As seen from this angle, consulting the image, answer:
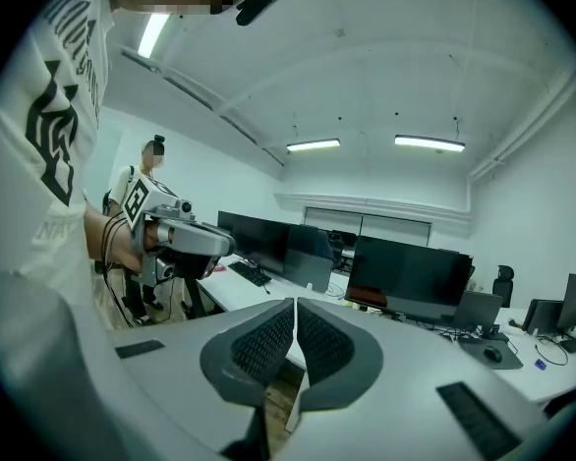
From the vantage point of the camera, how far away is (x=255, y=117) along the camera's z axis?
9.625 ft

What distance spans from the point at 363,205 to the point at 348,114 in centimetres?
204.3

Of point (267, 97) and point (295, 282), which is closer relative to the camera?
point (295, 282)

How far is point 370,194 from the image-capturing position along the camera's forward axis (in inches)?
134.20

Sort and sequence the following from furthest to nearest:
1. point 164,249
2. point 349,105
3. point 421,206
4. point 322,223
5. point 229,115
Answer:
point 322,223 > point 229,115 > point 421,206 > point 349,105 > point 164,249

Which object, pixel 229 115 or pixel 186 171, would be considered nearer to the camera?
pixel 186 171

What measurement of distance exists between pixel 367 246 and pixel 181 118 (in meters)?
3.80

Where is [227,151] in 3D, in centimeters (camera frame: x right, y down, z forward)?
(-148.2, -189.7, 323.5)

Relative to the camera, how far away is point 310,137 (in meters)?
3.07

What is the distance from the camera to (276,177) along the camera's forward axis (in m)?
4.72

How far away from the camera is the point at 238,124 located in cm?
323.5

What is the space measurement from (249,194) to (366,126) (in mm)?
3227

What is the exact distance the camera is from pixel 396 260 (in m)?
0.62

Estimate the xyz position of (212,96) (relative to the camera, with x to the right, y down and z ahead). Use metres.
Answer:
(-1.622, -2.799, 2.313)

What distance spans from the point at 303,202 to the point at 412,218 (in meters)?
3.04

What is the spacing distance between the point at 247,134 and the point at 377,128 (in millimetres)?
3160

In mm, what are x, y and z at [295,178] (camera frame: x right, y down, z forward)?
(232, -1687, 4651)

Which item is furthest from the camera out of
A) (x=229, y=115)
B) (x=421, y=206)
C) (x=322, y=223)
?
(x=322, y=223)

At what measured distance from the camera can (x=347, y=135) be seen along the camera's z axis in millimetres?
2724

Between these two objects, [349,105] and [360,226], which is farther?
[360,226]

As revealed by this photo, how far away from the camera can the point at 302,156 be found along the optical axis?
176.55 inches

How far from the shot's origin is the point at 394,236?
325.1cm

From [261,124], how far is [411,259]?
4.00 metres
